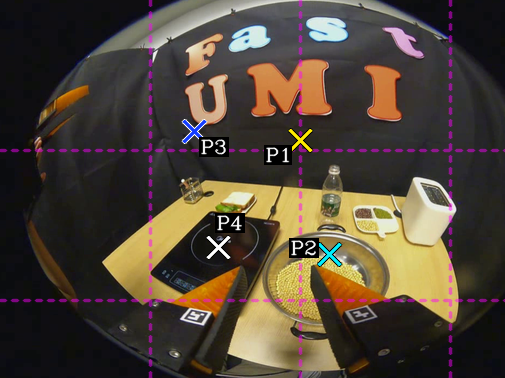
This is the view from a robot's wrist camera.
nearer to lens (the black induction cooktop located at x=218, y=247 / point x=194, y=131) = the black induction cooktop located at x=218, y=247
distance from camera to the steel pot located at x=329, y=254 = 33 centimetres
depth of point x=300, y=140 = 65 centimetres
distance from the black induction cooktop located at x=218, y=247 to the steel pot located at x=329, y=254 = 25 centimetres
